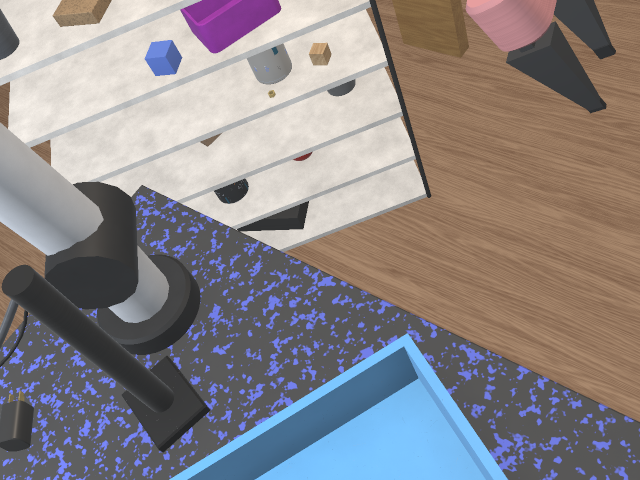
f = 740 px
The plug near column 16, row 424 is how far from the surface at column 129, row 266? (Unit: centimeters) The plug near column 16, row 424 lies at a distance from the surface at column 129, row 266 of about 23.9 cm.
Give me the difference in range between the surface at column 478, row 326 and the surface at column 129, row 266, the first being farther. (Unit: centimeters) The surface at column 478, row 326 is farther from the camera than the surface at column 129, row 266 by 73.6 cm.
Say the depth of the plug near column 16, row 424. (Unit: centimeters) Along the camera's viewing axis, the plug near column 16, row 424 is 80.0 cm out.
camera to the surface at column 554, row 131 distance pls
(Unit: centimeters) Measured from the camera, the surface at column 554, row 131 is 166.6 cm away.
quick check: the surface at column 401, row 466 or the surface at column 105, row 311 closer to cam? Of the surface at column 401, row 466 and the surface at column 105, row 311, the shallower in depth is the surface at column 401, row 466.
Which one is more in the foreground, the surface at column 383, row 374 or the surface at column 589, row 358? Of the surface at column 383, row 374 and the surface at column 589, row 358, the shallower in depth is the surface at column 383, row 374.
